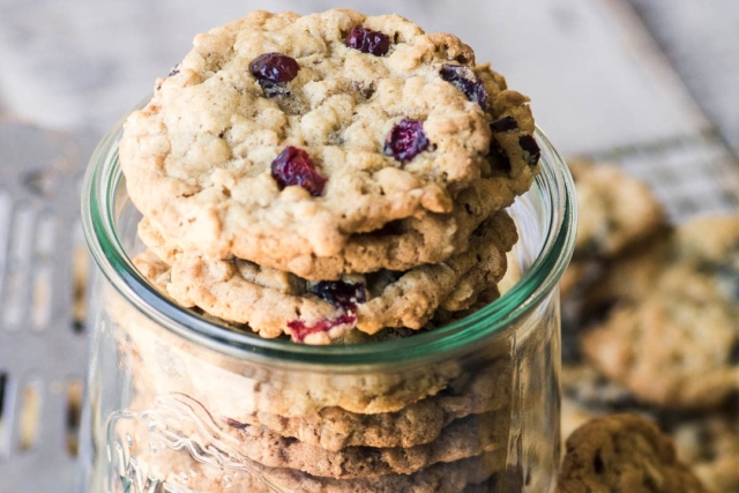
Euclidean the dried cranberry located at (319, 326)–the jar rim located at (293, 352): 0.007 meters
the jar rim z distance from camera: 0.260 meters
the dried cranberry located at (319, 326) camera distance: 0.262 meters
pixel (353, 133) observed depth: 0.281 meters
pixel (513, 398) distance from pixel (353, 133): 0.068 meters
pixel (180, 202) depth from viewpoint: 0.266 meters
